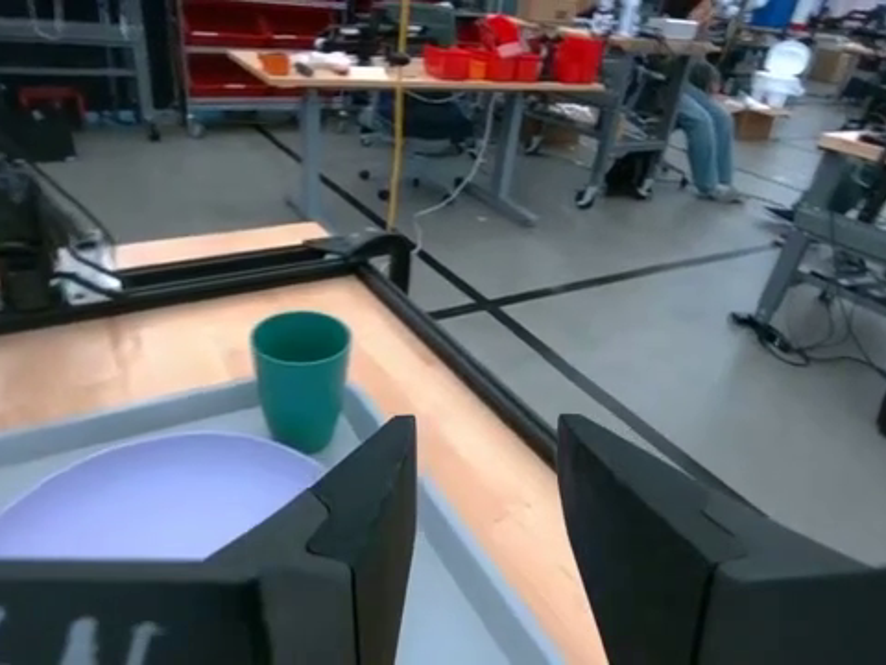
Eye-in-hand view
the cup distance from fingertips ... 14 inches
